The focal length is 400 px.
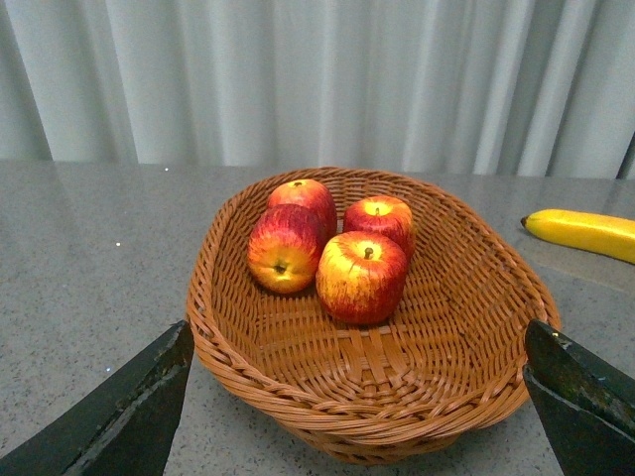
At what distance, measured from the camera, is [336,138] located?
2.147ft

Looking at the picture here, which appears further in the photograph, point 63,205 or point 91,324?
point 63,205

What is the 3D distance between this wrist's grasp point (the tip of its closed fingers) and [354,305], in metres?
0.186

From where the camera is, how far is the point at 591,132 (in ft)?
2.073

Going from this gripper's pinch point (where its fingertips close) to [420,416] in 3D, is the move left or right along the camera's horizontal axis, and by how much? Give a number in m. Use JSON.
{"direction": "right", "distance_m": 0.037}

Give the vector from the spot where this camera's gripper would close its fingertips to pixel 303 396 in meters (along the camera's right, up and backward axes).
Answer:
(-0.015, -0.048, -0.079)

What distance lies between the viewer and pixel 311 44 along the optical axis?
1.945 ft

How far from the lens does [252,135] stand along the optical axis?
66.2cm

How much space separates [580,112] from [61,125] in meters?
0.847

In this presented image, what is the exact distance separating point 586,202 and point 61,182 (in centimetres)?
78.0

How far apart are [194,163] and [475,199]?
0.480 meters

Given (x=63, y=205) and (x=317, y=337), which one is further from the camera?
(x=63, y=205)

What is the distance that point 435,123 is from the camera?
0.641 m

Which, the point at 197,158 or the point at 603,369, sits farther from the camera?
the point at 197,158

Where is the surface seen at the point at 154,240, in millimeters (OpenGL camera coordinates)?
(-183, 4, -443)

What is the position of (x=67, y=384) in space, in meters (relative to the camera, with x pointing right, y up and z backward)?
(-0.171, -0.096, -0.269)

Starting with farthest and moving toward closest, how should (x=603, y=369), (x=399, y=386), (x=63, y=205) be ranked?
(x=63, y=205), (x=399, y=386), (x=603, y=369)

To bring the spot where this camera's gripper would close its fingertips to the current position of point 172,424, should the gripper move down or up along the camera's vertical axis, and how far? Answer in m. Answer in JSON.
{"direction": "down", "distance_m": 0.019}

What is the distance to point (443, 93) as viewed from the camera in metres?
0.621

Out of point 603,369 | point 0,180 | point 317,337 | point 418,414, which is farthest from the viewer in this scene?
point 0,180

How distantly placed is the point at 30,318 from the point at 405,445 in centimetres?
31.9

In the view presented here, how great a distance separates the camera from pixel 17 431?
23.7cm

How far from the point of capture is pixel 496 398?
0.604 feet

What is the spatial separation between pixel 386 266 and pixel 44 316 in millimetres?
286

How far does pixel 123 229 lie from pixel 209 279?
0.255 m

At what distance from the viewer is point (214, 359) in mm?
202

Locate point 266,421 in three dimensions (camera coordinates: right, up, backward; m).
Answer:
(-0.032, -0.111, -0.245)
